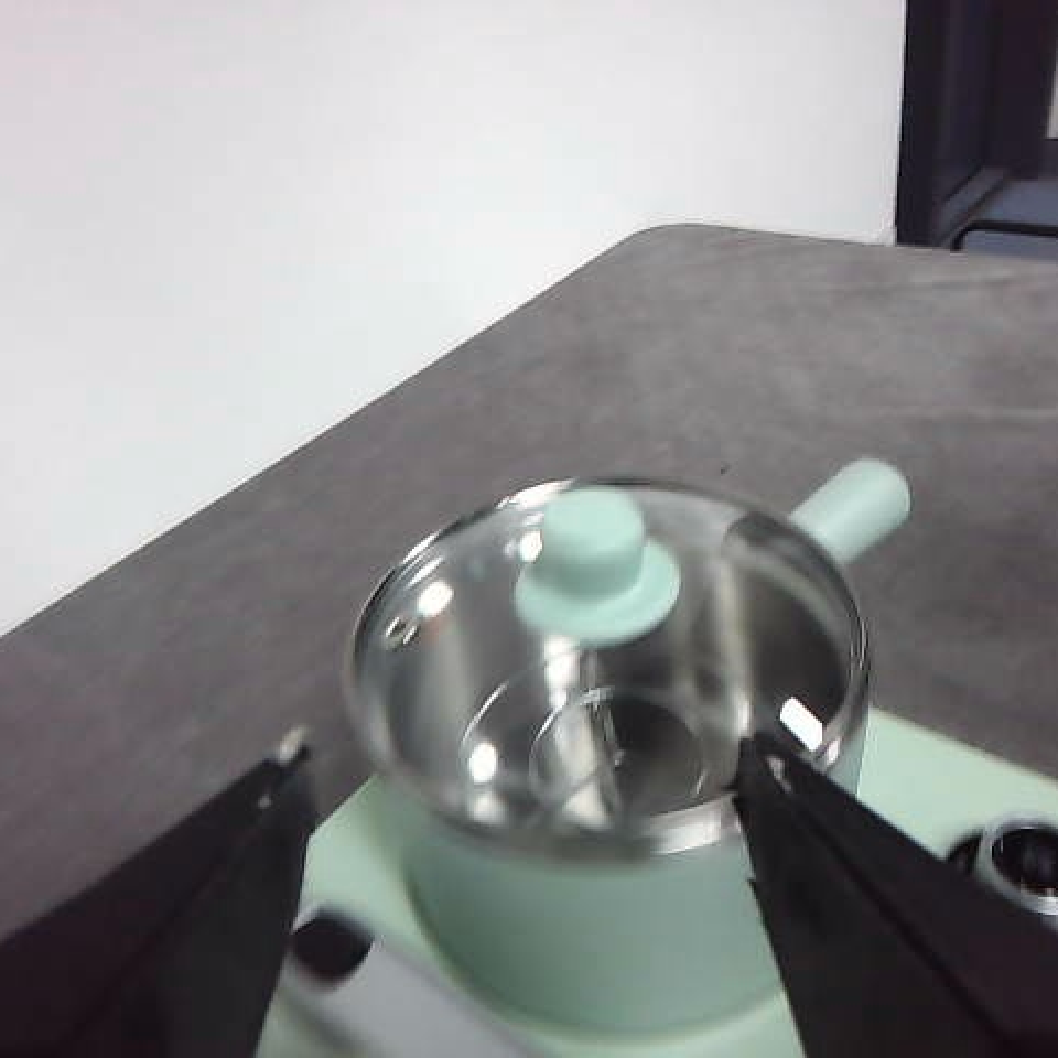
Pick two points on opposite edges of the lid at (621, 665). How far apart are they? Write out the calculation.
Actual span ≈ 15.4 cm
Opposite edges: (351, 665), (865, 665)
Span in the image = 865 - 351 = 514 px
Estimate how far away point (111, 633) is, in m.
0.58
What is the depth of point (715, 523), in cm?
35.4
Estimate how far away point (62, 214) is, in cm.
55.7
